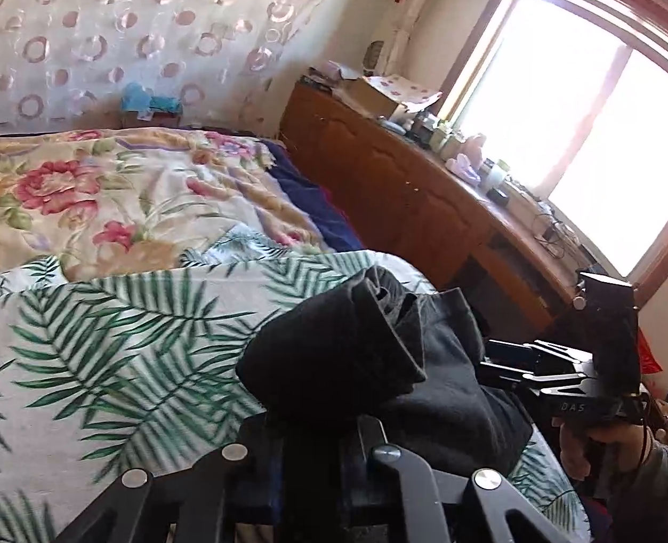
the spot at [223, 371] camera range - 0.19 meters
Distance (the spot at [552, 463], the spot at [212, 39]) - 1.93 meters
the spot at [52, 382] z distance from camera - 0.13 meters
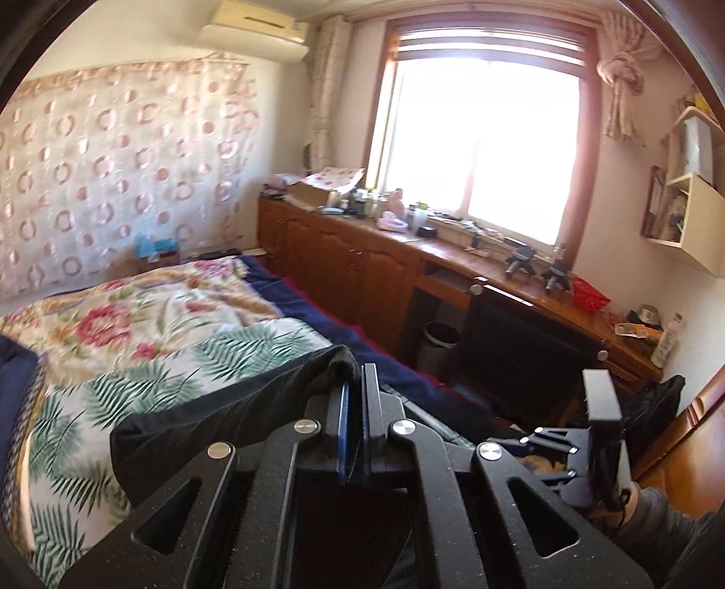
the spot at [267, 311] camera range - 0.97 meters
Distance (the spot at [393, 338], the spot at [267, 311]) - 0.73 meters
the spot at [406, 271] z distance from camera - 1.32 meters
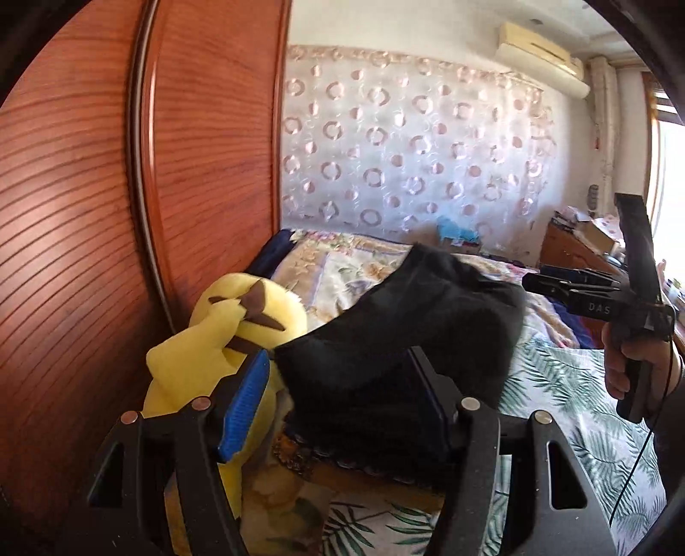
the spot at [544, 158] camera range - 1.34 meters
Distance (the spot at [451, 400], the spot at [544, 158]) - 2.22 meters
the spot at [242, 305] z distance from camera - 0.39 meters
